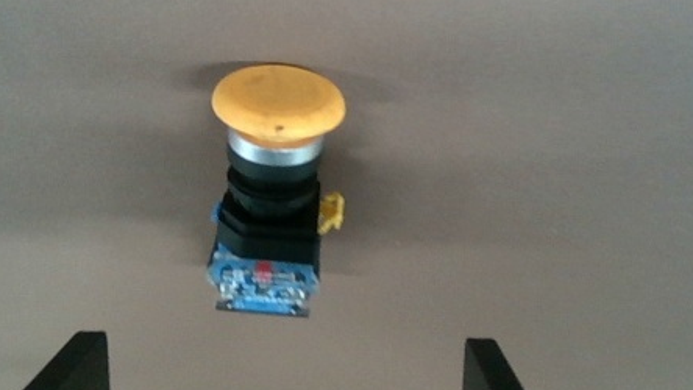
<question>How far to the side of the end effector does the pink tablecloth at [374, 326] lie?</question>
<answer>Not found.</answer>
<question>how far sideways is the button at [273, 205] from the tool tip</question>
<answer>0.005 m left.</answer>
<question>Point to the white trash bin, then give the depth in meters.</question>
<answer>White trash bin not visible.</answer>
